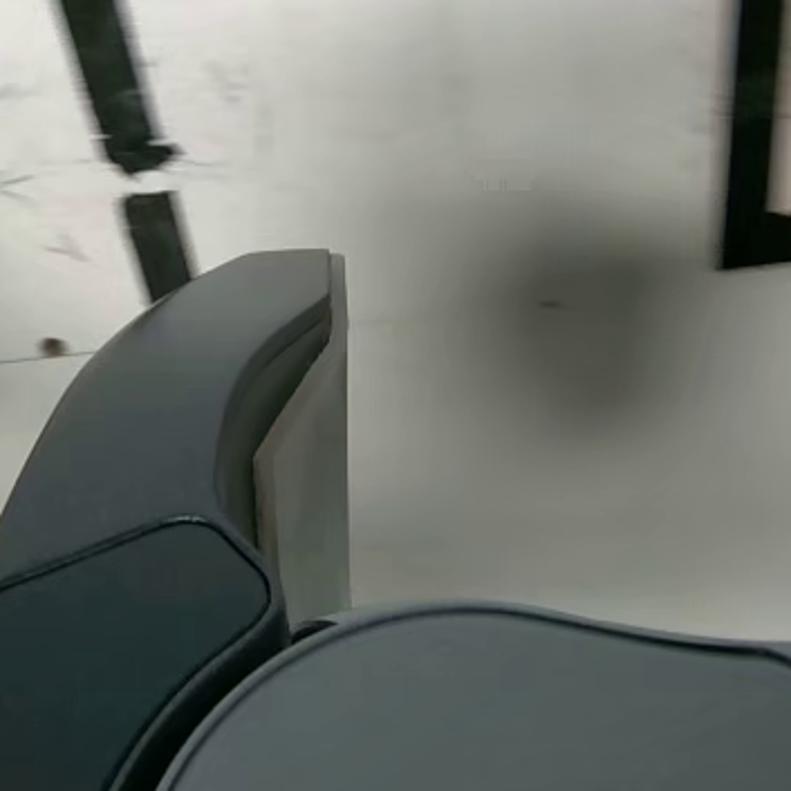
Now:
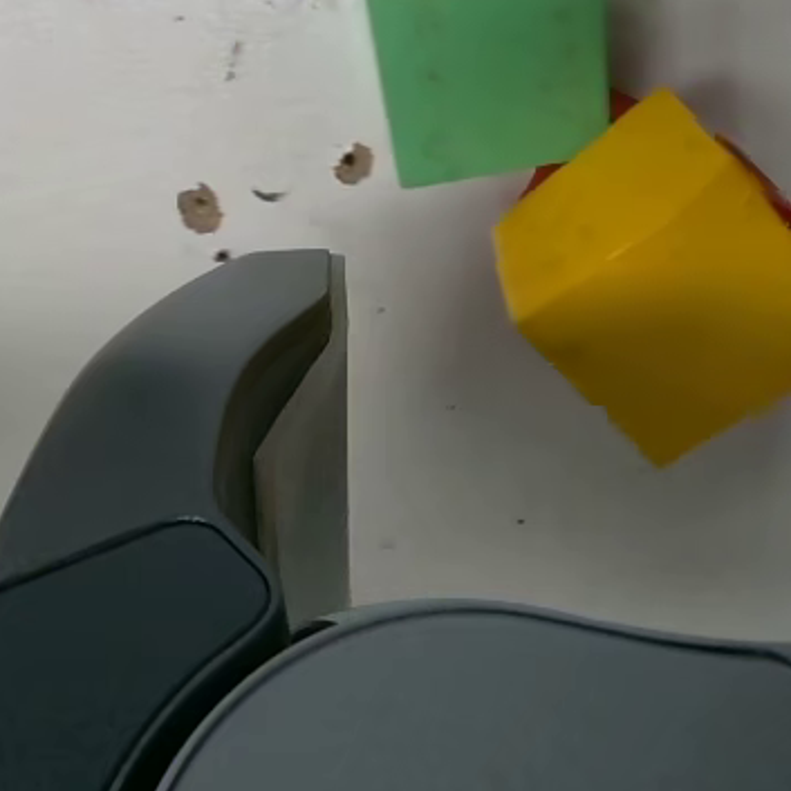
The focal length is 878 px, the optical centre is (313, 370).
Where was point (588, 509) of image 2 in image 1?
out of view
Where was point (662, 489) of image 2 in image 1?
out of view
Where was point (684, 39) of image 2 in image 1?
out of view
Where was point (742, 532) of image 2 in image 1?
out of view
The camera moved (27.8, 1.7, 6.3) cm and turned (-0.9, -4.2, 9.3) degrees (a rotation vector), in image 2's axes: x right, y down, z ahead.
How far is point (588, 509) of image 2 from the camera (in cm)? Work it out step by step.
In image 1: out of view, so can't triangulate
Estimated depth ≈ 26.4 cm
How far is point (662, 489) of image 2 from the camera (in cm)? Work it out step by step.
In image 1: out of view, so can't triangulate
Estimated depth ≈ 25.8 cm
